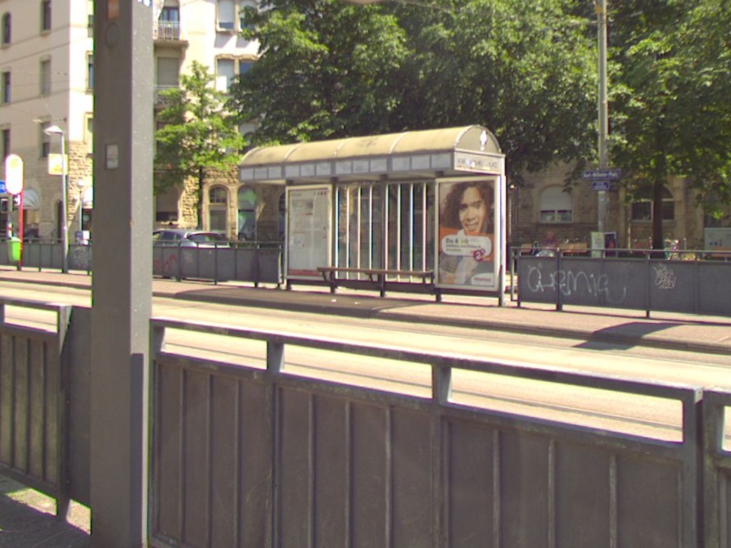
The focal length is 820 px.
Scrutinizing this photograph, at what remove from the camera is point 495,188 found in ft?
43.6

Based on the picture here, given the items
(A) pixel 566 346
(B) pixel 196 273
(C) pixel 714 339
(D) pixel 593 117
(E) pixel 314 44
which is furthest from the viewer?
(E) pixel 314 44

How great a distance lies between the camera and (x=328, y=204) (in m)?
15.9

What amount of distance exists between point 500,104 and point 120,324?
50.3ft

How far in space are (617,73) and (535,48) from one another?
9.88ft

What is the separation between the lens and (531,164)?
2936cm

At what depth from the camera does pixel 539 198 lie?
43585 mm

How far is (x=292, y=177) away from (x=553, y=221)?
101ft

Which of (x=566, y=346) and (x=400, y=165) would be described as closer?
(x=566, y=346)

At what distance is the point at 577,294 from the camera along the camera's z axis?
1265cm

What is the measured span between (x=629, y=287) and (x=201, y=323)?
6.43 m

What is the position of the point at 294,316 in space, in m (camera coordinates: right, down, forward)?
(-1.17, 0.66, 13.56)

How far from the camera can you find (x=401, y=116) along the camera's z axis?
26.5 metres

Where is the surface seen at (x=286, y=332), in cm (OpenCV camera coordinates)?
(-110, 79, 1159)

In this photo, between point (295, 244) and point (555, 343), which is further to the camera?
point (295, 244)

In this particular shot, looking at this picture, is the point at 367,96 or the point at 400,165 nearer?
the point at 400,165

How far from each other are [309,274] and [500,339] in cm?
630

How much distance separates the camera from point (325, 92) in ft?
101

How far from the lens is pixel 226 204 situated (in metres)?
45.6

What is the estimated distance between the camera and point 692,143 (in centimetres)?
2401

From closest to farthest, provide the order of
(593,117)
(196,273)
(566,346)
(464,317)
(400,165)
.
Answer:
(566,346)
(464,317)
(400,165)
(196,273)
(593,117)

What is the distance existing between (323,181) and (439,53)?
14721 mm

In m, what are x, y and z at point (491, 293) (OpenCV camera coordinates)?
(2.10, 0.30, 13.63)
